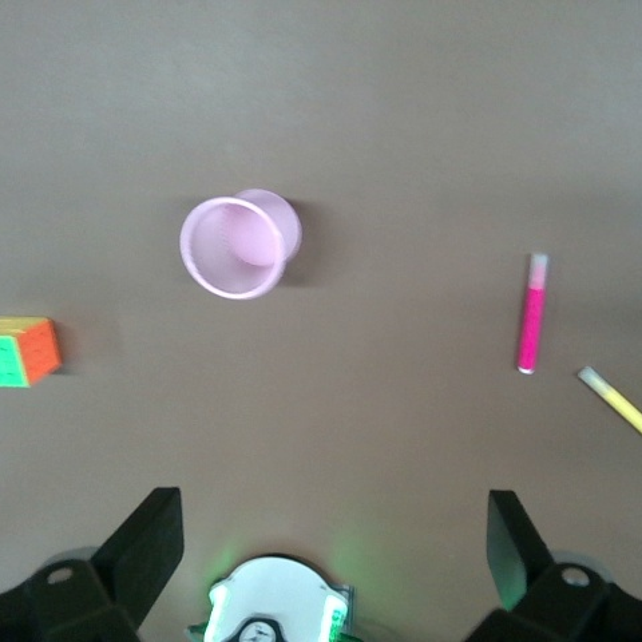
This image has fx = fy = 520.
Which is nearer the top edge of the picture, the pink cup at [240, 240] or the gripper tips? the pink cup at [240, 240]
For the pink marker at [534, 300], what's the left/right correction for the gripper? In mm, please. right by 184
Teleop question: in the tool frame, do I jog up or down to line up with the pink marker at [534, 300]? up
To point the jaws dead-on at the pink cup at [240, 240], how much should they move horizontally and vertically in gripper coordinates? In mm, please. left by 124, then up by 119
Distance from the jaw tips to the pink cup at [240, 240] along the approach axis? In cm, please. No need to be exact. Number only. 39
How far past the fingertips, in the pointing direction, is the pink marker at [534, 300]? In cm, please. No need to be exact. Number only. 38
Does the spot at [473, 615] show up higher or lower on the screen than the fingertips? lower
